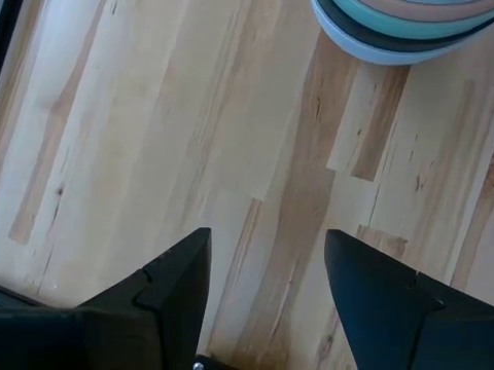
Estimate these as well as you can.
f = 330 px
### Determine the left-right offset of the pale bottom bowl at <389, 52> from the fingertips. Report lengths in mm.
right by 85 mm

### Robot self-check: advance 200 mm in gripper direction; still short of the pale bottom bowl at <389, 52>?
no

### Am I supposed to move up or down in my camera frame to point at the pale bottom bowl at <389, 52>?
up

